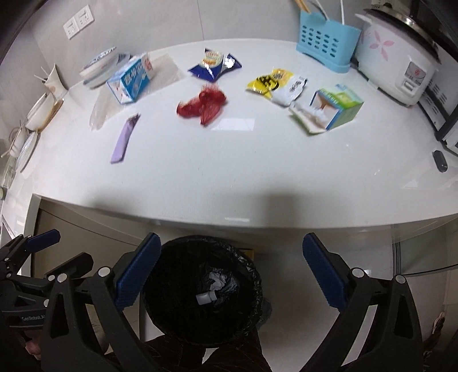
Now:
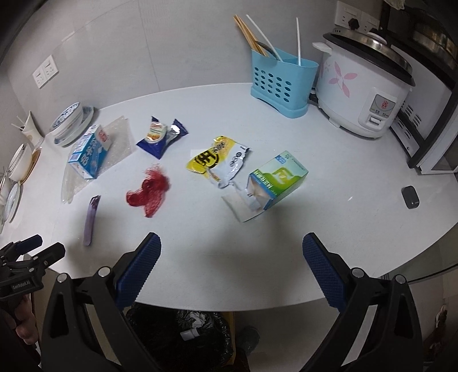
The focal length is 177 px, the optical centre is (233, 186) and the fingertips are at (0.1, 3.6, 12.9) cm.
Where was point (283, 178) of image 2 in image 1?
[346, 100]
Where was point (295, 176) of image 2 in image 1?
[354, 101]
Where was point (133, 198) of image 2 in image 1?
[186, 108]
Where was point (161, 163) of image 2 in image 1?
[216, 85]
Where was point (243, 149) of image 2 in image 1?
[302, 79]
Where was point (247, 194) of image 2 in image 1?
[314, 108]
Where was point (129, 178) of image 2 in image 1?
[178, 98]
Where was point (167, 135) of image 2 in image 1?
[222, 63]
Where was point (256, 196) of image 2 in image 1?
[323, 109]
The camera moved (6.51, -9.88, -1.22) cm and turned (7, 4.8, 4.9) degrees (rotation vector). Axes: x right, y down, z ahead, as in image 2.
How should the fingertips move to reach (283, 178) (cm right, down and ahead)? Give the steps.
In image 1: (346, 100)
Lens distortion: too large to triangulate
Depth by eye ≈ 22.8 cm
Right of the camera ≈ 6.7 cm
Down from the camera ≈ -1.0 cm
Offset = (right, down, depth) − fingertips = (6.7, -1.0, 22.8) − (0.1, 3.6, 12.9) = (6.6, -4.6, 9.9) cm
If I closed now, would that point be between the fingertips? no
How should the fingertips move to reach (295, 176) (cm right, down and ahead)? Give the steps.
In image 1: (354, 101)
Lens distortion: too large to triangulate
Depth by eye ≈ 22.9 cm
Right of the camera ≈ 8.4 cm
Down from the camera ≈ -1.3 cm
Offset = (right, down, depth) − fingertips = (8.4, -1.3, 22.9) − (0.1, 3.6, 12.9) = (8.3, -4.9, 10.0) cm
If I closed now, would that point be between the fingertips? no
